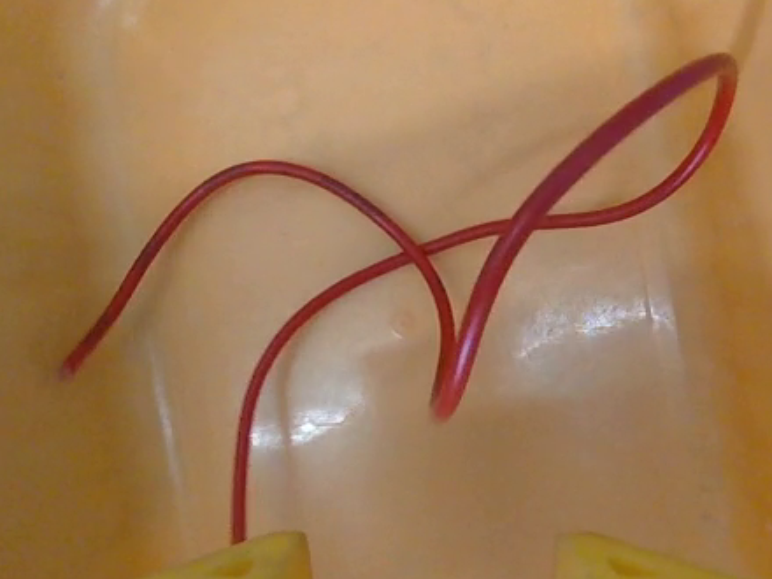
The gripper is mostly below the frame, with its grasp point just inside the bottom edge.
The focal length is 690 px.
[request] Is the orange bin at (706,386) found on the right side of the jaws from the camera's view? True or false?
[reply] true
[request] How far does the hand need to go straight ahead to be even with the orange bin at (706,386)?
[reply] Something like 2.5 in.
